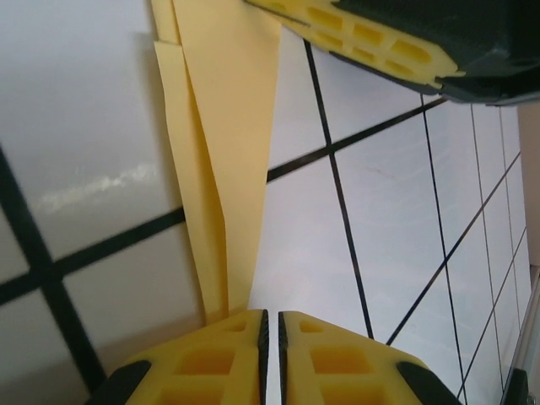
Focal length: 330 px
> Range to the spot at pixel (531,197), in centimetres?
46.6 centimetres
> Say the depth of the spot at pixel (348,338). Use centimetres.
7.3 centimetres
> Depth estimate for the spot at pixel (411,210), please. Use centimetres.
18.2 centimetres
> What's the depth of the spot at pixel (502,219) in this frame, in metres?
0.337 metres
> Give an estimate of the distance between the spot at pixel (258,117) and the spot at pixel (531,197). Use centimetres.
52.3 centimetres
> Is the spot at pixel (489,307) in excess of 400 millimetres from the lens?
no
